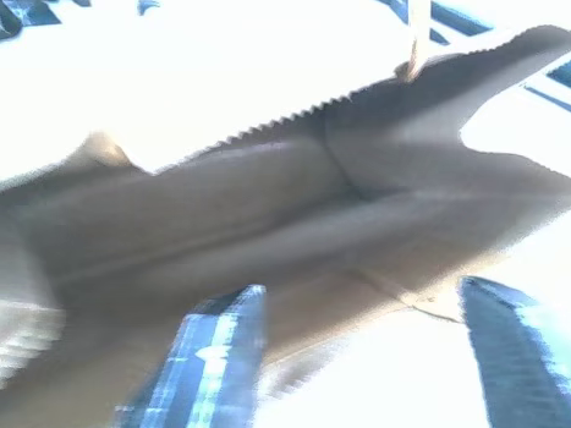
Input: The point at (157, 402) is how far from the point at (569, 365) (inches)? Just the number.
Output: 2.3
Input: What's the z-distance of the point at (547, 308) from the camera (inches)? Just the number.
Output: 3.0
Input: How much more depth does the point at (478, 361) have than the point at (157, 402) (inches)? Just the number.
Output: 1.0
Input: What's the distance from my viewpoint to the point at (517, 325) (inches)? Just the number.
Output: 2.9
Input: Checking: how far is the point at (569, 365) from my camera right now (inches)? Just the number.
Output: 2.5
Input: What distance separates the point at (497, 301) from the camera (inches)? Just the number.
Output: 3.3
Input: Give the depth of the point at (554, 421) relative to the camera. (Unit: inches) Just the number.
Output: 2.4
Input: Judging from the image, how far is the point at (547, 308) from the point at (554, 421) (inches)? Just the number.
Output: 0.8
